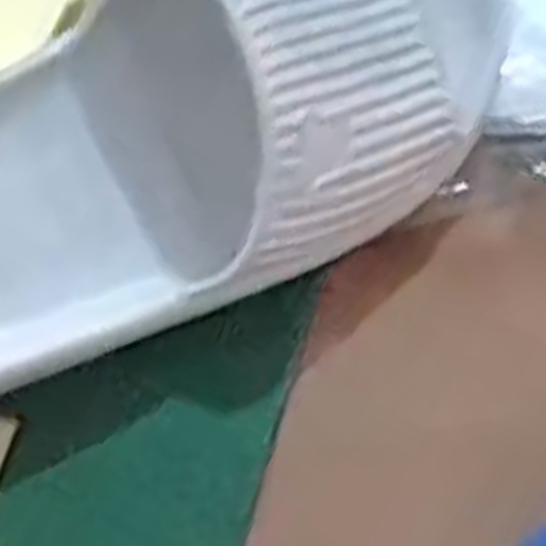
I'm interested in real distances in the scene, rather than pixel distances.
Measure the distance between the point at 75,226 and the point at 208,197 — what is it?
0.146 feet

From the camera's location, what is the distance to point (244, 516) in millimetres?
387

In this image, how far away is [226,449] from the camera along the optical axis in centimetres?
39.6

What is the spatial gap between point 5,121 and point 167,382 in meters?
0.10

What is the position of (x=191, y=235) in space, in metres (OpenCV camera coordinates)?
(-0.027, -0.012, 0.393)

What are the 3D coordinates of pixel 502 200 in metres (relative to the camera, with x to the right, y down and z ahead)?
(0.082, -0.025, 0.447)

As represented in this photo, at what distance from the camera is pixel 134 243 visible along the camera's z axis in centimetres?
38.9

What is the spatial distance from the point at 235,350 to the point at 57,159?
0.288 feet

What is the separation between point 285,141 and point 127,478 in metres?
0.12

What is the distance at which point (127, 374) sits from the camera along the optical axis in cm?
40.1

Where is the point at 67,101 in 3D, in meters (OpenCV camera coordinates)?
(-0.066, -0.055, 0.390)

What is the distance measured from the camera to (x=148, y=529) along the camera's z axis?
1.239ft

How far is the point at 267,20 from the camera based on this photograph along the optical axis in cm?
36.2

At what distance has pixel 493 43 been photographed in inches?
17.51

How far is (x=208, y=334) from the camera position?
0.41 m

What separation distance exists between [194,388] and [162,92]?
9.7cm

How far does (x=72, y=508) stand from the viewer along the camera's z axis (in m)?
0.38
